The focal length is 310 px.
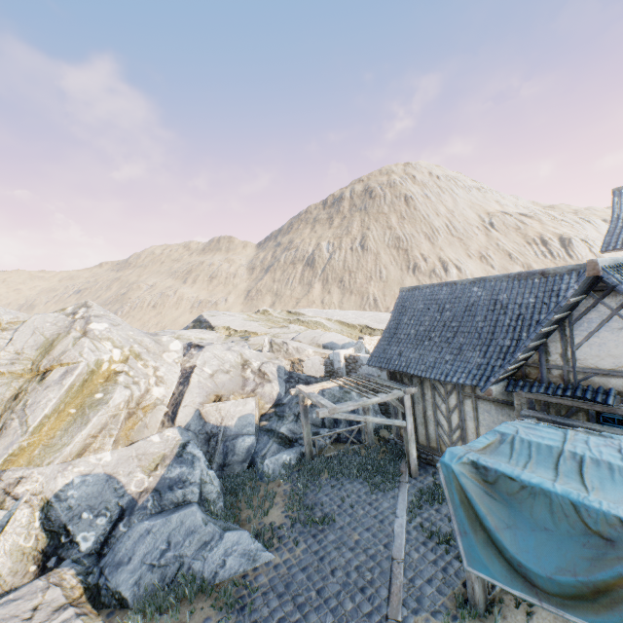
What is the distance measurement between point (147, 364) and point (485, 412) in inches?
525

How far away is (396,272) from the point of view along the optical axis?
66.4 meters

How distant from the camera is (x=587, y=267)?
19.9 ft

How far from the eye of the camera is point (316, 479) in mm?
10789

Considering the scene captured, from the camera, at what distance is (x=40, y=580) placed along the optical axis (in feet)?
23.6

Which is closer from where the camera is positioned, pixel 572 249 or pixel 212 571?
pixel 212 571

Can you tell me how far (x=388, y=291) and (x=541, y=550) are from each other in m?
59.5

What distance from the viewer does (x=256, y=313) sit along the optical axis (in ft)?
99.0

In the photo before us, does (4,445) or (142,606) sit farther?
(4,445)

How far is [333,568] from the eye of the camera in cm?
733

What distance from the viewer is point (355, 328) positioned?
29.5m

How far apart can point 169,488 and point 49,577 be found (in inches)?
120

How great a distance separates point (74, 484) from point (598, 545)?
12.2m

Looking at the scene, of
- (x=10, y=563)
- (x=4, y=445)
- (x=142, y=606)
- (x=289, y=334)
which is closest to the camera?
(x=142, y=606)

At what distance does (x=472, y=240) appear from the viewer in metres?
69.7

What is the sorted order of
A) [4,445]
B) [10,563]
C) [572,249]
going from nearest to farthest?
[10,563] → [4,445] → [572,249]

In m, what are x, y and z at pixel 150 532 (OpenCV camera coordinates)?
(-4.27, 5.87, 8.26)

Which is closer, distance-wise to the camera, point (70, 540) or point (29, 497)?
point (70, 540)

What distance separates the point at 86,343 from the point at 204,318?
15221mm

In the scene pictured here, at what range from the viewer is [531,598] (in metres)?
4.70

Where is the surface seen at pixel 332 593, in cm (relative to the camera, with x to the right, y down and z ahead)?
(45, 608, 672)

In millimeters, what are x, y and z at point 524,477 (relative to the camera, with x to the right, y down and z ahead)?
(3363, 2625, 4926)

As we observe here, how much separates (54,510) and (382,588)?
8.97 meters
